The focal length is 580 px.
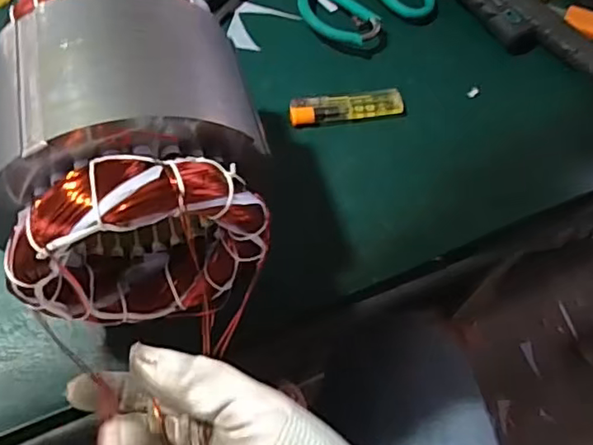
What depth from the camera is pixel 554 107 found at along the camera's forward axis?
46.7cm

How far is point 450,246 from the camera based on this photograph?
396 millimetres

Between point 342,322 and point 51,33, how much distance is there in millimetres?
247

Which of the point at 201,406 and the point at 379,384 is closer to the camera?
the point at 201,406

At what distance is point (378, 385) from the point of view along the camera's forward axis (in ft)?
1.890

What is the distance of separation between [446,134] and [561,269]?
91.0cm

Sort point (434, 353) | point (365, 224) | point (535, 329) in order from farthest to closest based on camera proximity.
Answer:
point (535, 329)
point (434, 353)
point (365, 224)

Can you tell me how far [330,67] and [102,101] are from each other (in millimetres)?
244

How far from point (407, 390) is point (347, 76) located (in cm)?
29.2

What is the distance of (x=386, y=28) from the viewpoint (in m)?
0.497

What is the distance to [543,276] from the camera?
1.232 meters

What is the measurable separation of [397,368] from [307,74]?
290 millimetres

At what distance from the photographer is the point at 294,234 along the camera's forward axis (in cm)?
40.8

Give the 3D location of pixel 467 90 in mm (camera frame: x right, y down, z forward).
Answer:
(137, -107, 465)

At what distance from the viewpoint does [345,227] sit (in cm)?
39.7

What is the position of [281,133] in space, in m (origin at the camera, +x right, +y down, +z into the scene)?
(-0.011, -0.068, 0.435)

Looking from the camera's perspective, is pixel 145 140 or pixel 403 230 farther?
pixel 403 230

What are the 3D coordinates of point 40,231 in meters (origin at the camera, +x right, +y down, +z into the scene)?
(-0.111, 0.004, 0.249)

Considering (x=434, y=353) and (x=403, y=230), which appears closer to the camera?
(x=403, y=230)

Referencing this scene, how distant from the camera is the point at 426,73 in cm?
46.9

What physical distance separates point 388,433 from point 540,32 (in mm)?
373

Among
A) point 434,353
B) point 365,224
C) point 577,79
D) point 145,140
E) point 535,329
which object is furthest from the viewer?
point 535,329

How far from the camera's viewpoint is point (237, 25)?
49.4 cm
